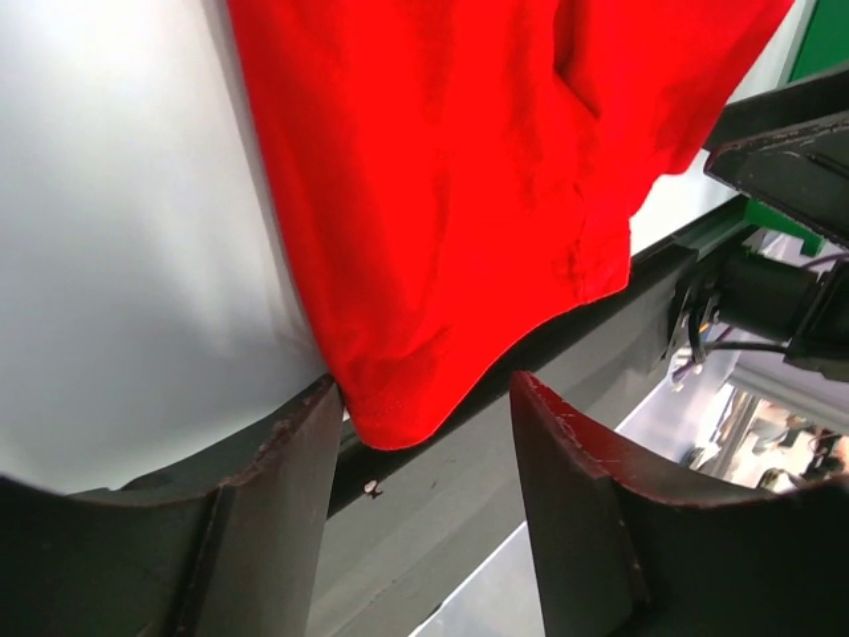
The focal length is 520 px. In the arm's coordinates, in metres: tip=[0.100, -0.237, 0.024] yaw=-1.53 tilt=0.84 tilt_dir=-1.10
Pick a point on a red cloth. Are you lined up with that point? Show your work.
Red cloth: pixel (464, 151)
Where the gripper would land if lowered vertically: (417, 381)
Error right in the picture ≈ 0.025 m
Error up in the picture ≈ 0.060 m
Picture right, in the arm's axes = (cos(yaw), sin(yaw)) = (cos(-1.53), sin(-1.53)) = (0.041, -0.999)
Picture up, in the arm's axes = (-sin(yaw), cos(yaw)) = (0.999, 0.041)
Move = error right × picture right + error up × picture up = 0.025 × (0.041, -0.999) + 0.060 × (0.999, 0.041) = (0.061, -0.023) m
Goal = tip + move = (0.100, -0.237) + (0.061, -0.023) = (0.161, -0.260) m
Length of the move = √(0.061² + (-0.023)²) = 0.065 m
Lined up (within 0.02 m)? 0.065 ≥ 0.02, so no
